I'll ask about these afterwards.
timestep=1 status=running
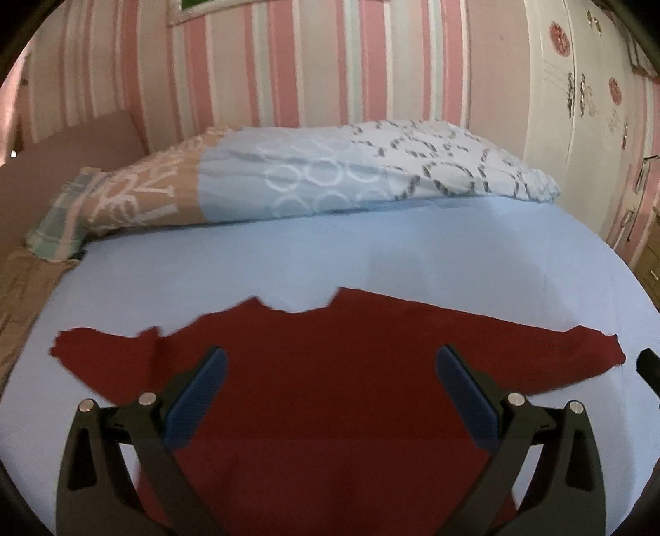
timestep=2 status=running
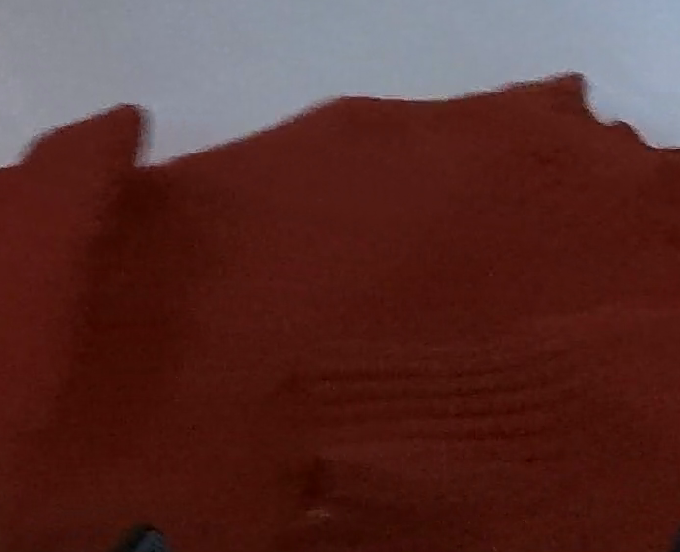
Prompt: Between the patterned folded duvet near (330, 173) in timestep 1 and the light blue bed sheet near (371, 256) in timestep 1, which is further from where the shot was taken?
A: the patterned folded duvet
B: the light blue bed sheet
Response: A

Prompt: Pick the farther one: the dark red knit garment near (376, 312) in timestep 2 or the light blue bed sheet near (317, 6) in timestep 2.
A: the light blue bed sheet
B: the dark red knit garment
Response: A

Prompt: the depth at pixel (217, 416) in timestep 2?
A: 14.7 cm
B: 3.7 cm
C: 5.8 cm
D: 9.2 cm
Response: A

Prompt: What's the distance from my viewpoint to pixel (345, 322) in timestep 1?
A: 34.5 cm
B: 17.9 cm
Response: A

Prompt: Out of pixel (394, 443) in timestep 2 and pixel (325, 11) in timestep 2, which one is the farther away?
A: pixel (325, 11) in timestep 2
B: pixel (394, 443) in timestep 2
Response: A

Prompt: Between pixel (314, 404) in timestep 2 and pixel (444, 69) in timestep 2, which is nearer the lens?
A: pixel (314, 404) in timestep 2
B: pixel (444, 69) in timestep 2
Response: A

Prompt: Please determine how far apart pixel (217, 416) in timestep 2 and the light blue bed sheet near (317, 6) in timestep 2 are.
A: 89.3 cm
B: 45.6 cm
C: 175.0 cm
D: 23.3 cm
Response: D

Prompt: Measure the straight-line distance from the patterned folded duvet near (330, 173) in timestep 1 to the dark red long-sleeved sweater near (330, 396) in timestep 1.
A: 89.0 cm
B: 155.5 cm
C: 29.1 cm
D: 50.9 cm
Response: D

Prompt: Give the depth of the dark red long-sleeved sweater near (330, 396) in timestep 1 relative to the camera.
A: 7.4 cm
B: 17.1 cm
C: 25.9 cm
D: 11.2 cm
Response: C

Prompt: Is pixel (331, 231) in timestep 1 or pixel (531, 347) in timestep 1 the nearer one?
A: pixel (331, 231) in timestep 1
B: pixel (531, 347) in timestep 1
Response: B

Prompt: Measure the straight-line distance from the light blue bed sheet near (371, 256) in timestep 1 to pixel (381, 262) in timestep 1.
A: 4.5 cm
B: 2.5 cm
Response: B

